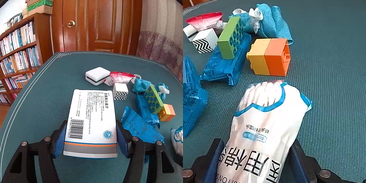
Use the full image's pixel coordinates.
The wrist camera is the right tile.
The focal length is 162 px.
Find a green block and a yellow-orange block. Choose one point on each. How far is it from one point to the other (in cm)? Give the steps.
Green block: at (230, 38), depth ≈ 17.5 cm
Yellow-orange block: at (269, 57), depth ≈ 16.7 cm
Gap in the image plane ≈ 5.1 cm
Depth gap = 17.5 - 16.7 = 0.8 cm
Distance = √(gap in the image plane² + depth gap²) = √(5.1² + 0.8²) = 5.2 cm
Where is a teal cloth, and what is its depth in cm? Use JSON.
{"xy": [270, 23], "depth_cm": 18.8}
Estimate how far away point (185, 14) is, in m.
0.498
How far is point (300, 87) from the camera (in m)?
0.166
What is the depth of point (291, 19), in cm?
26.2
